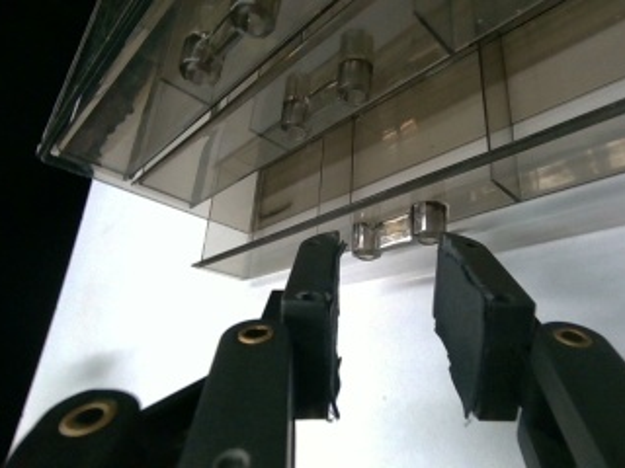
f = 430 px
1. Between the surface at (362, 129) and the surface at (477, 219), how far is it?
About 79 mm
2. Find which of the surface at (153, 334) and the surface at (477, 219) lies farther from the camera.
The surface at (153, 334)
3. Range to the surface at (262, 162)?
About 174 mm
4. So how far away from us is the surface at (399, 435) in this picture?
About 133 mm
